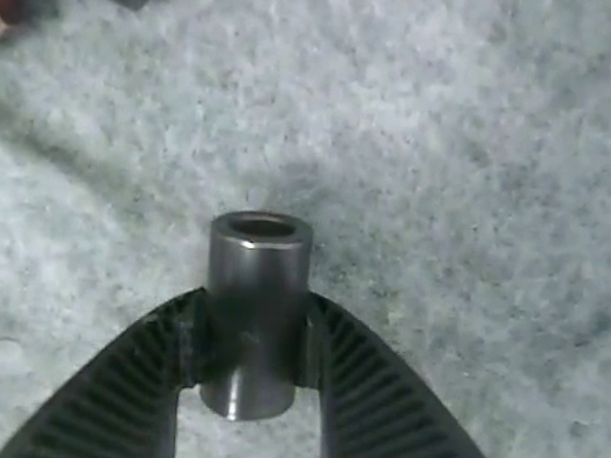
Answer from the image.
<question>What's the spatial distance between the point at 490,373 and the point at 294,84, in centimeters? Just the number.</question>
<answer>7.5</answer>
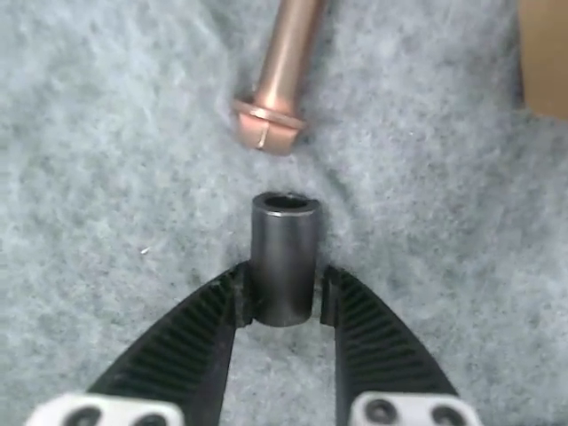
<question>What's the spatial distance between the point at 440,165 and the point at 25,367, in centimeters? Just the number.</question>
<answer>14.2</answer>
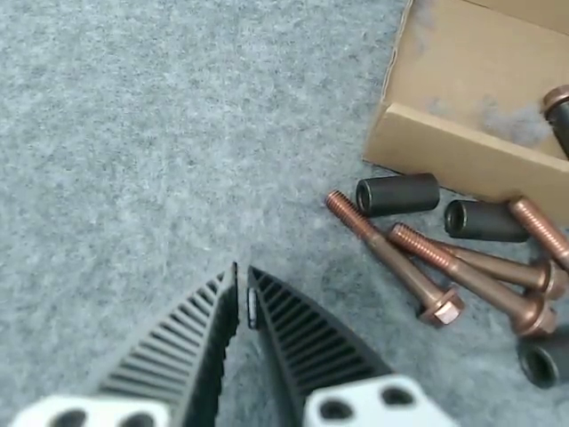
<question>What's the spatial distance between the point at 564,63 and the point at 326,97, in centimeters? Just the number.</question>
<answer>14.8</answer>
